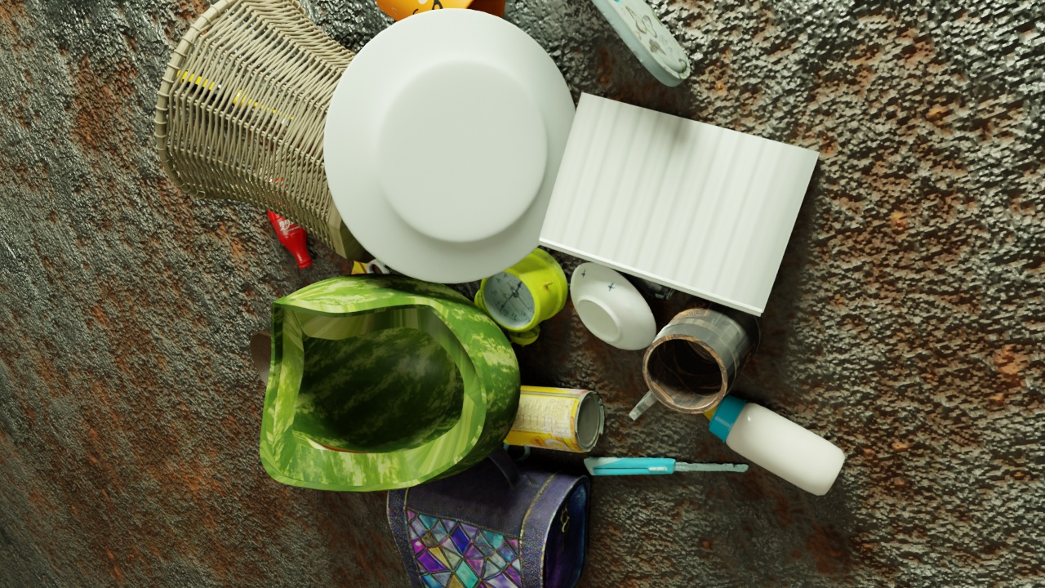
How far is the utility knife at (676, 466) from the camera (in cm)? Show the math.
Edge pixels: (585, 466), (748, 467)
Physical size across the view ≈ 17.3 cm
Apparent size = √((748 - 585)² + (467 - 466)²) = 163 px
Focal length ≈ 750 px
Depth = focal length · physical size / apparent size = 750 · 17.3 / 163 = 79.6 cm
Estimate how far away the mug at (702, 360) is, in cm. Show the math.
Edge pixels: (708, 301), (634, 420)
Physical size across the view ≈ 12.7 cm
Apparent size = √((708 - 634)² + (420 - 301)²) = 140 px
Depth = focal length · physical size / apparent size = 750 · 12.7 / 140 = 68.0 cm
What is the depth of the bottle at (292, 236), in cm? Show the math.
Edge pixels: (268, 210), (309, 266)
Physical size across the view ≈ 8.7 cm
Apparent size = √((309 - 268)² + (266 - 210)²) = 69 px
Depth = focal length · physical size / apparent size = 750 · 8.7 / 69 = 94.6 cm
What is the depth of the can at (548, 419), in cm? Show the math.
Edge pixels: (516, 413), (604, 424)
Physical size across the view ≈ 9.6 cm
Apparent size = √((604 - 516)² + (424 - 413)²) = 89 px
Depth = focal length · physical size / apparent size = 750 · 9.6 / 89 = 80.9 cm
